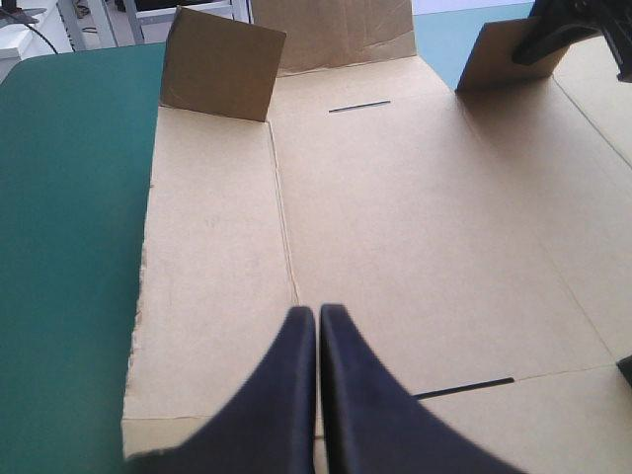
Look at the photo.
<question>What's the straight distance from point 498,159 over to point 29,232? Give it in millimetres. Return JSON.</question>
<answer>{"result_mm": 397}</answer>
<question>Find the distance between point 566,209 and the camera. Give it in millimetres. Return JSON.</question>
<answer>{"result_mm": 376}</answer>
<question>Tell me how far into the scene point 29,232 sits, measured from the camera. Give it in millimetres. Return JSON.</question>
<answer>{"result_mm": 402}</answer>
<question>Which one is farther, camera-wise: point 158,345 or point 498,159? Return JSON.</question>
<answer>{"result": "point 498,159"}</answer>
